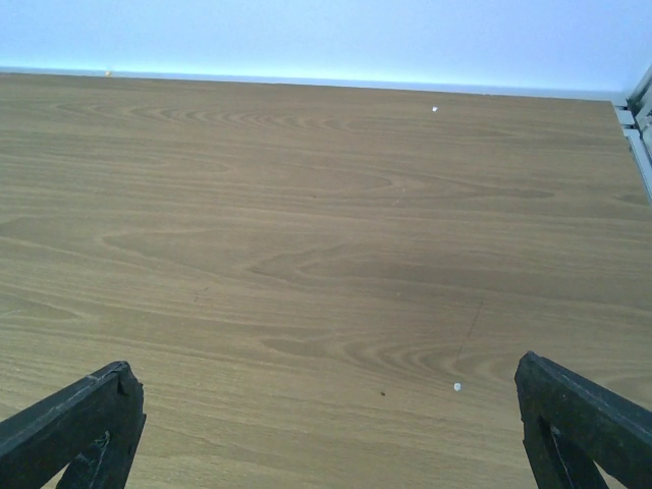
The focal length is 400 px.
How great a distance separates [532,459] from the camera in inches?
3.48

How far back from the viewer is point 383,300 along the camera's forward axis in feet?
0.968

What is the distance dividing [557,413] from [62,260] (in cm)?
36.9

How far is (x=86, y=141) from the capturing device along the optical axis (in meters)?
0.414

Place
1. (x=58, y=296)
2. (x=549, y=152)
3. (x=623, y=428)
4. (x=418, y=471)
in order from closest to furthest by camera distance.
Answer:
(x=623, y=428) → (x=418, y=471) → (x=58, y=296) → (x=549, y=152)

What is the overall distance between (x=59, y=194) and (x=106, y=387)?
368 millimetres

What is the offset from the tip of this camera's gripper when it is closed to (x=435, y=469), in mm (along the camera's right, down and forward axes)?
(63, 98, 137)

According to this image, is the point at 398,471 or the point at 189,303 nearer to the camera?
the point at 398,471

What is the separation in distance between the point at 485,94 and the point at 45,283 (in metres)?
0.462

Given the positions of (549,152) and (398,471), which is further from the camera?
(549,152)

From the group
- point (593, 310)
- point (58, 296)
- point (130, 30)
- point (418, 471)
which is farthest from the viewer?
point (130, 30)

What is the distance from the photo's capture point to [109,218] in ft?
1.160

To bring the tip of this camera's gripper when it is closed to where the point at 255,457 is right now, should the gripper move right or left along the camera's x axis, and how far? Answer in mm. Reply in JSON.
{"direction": "left", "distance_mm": 45}

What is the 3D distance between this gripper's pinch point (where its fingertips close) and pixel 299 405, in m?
0.177

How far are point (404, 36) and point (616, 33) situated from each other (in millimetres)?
204

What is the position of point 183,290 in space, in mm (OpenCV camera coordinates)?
(-112, 35, 309)

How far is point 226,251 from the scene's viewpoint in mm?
327

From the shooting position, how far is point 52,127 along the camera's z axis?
1.410 feet

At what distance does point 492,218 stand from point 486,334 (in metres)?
0.104

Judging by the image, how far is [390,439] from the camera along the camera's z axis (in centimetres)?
24.3

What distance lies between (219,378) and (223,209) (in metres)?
0.148

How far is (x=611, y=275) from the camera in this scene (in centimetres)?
29.4

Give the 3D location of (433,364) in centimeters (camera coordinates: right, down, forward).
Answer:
(7.1, 7.9, 26.7)

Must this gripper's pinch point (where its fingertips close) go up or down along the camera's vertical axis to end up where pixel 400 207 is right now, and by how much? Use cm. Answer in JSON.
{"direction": "up", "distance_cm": 6.6}

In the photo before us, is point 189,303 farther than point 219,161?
No

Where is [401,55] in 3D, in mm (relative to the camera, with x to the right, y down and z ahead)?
(82, -209, 436)

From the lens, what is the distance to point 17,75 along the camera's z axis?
48.9 centimetres
